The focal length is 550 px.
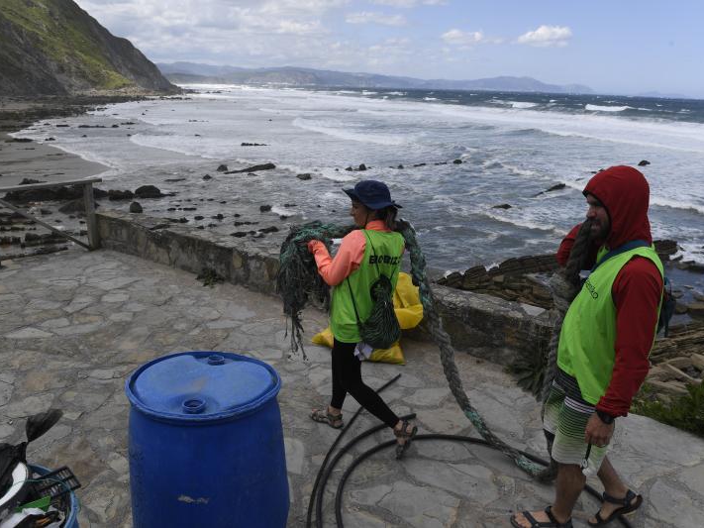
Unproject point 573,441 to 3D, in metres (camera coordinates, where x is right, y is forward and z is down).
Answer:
(1.07, 2.68, 0.86)

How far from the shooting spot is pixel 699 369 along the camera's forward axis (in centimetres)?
697

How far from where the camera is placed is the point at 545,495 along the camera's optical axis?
3.30m

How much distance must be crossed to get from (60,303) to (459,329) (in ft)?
13.9

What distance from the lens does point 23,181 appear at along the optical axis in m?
16.6

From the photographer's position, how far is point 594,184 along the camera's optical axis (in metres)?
2.41

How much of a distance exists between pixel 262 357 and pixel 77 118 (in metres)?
46.5

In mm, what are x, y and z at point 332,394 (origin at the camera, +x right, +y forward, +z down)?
(-146, 4037, 956)

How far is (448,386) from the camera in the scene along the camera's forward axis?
459 centimetres

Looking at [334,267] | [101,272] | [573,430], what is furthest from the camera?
[101,272]

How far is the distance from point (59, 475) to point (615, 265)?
8.09ft

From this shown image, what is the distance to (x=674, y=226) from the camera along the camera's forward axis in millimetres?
17644

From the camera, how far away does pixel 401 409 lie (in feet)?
13.8

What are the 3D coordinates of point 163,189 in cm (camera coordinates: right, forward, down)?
(-646, 1887, -255)

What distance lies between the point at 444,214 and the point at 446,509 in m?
15.6

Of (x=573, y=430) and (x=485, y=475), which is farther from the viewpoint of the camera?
(x=485, y=475)

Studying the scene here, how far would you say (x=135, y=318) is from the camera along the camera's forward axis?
5.66 metres

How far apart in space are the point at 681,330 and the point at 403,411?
6735mm

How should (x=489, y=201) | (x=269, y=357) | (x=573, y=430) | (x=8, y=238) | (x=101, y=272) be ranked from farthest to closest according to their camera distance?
(x=489, y=201) > (x=8, y=238) > (x=101, y=272) > (x=269, y=357) > (x=573, y=430)

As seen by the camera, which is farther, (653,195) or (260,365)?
(653,195)

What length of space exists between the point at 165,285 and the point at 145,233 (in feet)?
4.03

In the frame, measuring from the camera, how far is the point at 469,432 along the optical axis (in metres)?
3.96

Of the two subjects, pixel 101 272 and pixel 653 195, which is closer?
pixel 101 272
